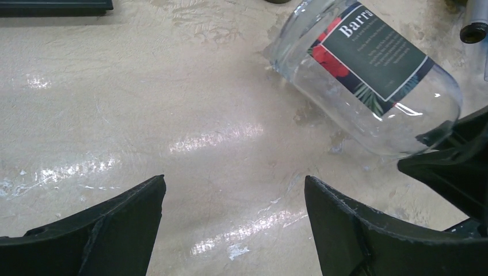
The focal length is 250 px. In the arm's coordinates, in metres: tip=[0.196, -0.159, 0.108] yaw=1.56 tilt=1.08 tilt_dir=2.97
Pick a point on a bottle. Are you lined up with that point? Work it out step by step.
Bottle: at (388, 95)
Spot straight below the gripper: (208, 185)
Offset right in the picture ≈ 0.121 m
Offset up in the picture ≈ 0.068 m
Picture right, in the arm's axes = (cos(yaw), sin(yaw)) = (cos(1.56), sin(1.56)) = (0.011, 1.000)
Picture up, in the arm's axes = (-sin(yaw), cos(yaw)) = (-1.000, 0.011)
Move = offset right · picture right + offset up · picture up = 0.121 · (0.011, 1.000) + 0.068 · (-1.000, 0.011) = (-0.067, 0.122) m
Target = tip + move = (0.196, -0.159) + (-0.067, 0.122) = (0.129, -0.037) m
Length of the move = √((-0.067)² + 0.122²) = 0.139 m
Lined up (within 0.02 m)? 0.139 ≥ 0.02, so no
